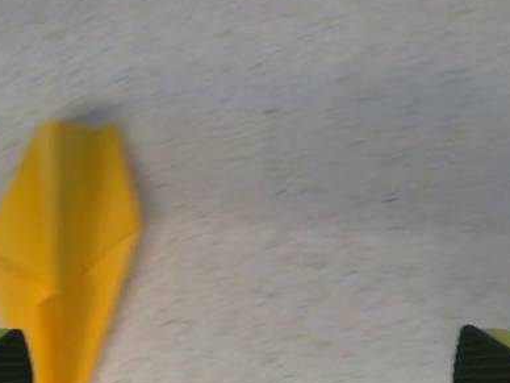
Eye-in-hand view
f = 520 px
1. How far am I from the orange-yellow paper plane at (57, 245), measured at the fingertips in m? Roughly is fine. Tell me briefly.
0.23m, roughly.
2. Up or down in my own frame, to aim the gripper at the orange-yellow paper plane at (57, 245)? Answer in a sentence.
It's down in the gripper's frame.
